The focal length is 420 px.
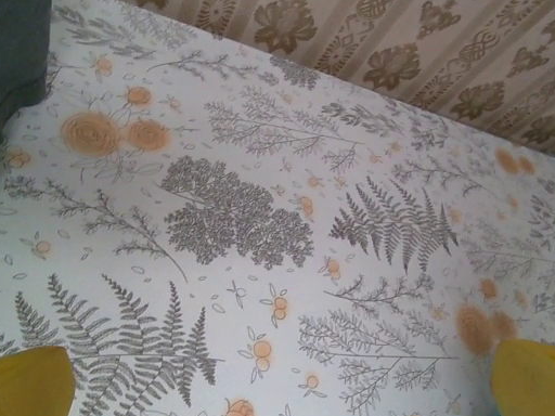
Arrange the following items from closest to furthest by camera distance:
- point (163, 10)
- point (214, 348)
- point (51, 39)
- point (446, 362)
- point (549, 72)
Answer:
point (214, 348), point (51, 39), point (446, 362), point (163, 10), point (549, 72)

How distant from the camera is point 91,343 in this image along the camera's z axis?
246 millimetres

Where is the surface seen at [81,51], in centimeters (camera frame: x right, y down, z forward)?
(-15.9, -12.7, 33.9)

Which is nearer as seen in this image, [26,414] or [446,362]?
[26,414]

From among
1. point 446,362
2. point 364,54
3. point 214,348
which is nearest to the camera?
point 214,348

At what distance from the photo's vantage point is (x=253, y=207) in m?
0.342

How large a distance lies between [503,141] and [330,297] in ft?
1.282

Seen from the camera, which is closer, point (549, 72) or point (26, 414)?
point (26, 414)

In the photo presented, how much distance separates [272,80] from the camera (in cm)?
42.3

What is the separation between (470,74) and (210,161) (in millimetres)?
352

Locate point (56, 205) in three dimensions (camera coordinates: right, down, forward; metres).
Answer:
(-0.145, -0.002, 0.274)

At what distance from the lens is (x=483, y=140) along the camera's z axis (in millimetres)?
551

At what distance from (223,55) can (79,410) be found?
12.61 inches

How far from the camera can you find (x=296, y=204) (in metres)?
0.363

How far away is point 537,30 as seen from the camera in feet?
1.494

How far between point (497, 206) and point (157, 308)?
16.06 inches

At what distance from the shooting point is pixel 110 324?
25.5 cm

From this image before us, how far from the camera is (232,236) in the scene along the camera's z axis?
0.321m

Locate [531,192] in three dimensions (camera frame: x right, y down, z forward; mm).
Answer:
(328, -20, 544)

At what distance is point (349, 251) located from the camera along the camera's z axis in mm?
365

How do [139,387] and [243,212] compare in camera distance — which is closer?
[139,387]

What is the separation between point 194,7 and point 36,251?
284mm

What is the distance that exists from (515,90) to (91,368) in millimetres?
558
